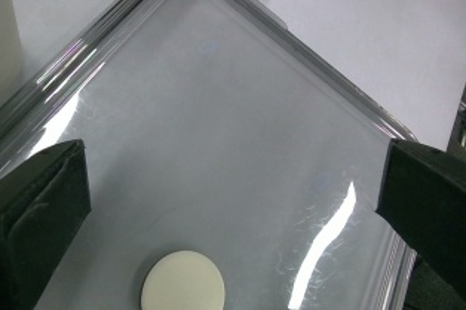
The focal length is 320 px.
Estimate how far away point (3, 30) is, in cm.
10.4
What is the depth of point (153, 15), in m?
0.167
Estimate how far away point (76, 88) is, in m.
0.144
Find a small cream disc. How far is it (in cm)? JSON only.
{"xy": [183, 281], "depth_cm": 13.2}
